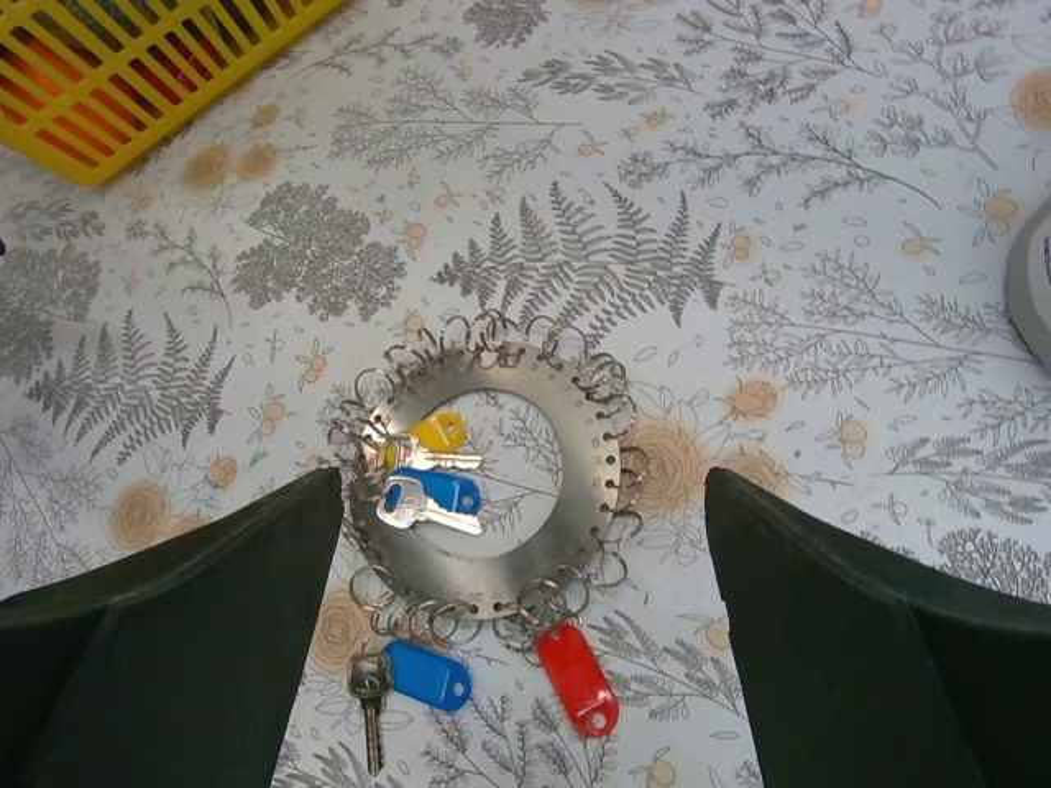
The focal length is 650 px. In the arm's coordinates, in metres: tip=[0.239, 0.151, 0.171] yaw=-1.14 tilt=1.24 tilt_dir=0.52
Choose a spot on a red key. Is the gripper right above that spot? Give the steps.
Red key: at (567, 657)
Where the gripper would land: (611, 560)
Error right in the image ≈ -0.021 m
Error up in the image ≈ -0.041 m
Image right, in the arm's axes = (cos(yaw), sin(yaw)) = (cos(-1.14), sin(-1.14)) = (0.418, -0.909)
Image up, in the arm's axes = (-sin(yaw), cos(yaw)) = (0.909, 0.418)
Move = error right × image right + error up × image up = -0.021 × (0.418, -0.909) + (-0.041) × (0.909, 0.418) = (-0.046, 0.002) m
Goal = tip + move = (0.239, 0.151) + (-0.046, 0.002) = (0.193, 0.153) m
Length of the move = √((-0.046)² + 0.002²) = 0.046 m
Lined up (within 0.02 m)? 0.046 ≥ 0.02, so no
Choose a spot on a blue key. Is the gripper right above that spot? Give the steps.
Blue key: at (429, 677)
Where the gripper would land: (611, 560)
Error right in the image ≈ -0.084 m
Error up in the image ≈ -0.049 m
Image right, in the arm's axes = (cos(yaw), sin(yaw)) = (cos(-1.14), sin(-1.14)) = (0.418, -0.909)
Image up, in the arm's axes = (-sin(yaw), cos(yaw)) = (0.909, 0.418)
Move = error right × image right + error up × image up = -0.084 × (0.418, -0.909) + (-0.049) × (0.909, 0.418) = (-0.080, 0.056) m
Goal = tip + move = (0.239, 0.151) + (-0.080, 0.056) = (0.159, 0.207) m
Length of the move = √((-0.080)² + 0.056²) = 0.098 m
Lined up (within 0.02 m)? 0.098 ≥ 0.02, so no
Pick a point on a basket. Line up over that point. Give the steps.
Basket: at (104, 77)
Where the gripper would land: (611, 560)
Error right in the image ≈ -0.292 m
Error up in the image ≈ 0.293 m
Image right, in the arm's axes = (cos(yaw), sin(yaw)) = (cos(-1.14), sin(-1.14)) = (0.418, -0.909)
Image up, in the arm's axes = (-sin(yaw), cos(yaw)) = (0.909, 0.418)
Move = error right × image right + error up × image up = -0.292 × (0.418, -0.909) + 0.293 × (0.909, 0.418) = (0.144, 0.388) m
Goal = tip + move = (0.239, 0.151) + (0.144, 0.388) = (0.383, 0.539) m
Length of the move = √(0.144² + 0.388²) = 0.414 m
Lined up already (within 0.02 m)? 0.414 ≥ 0.02, so no
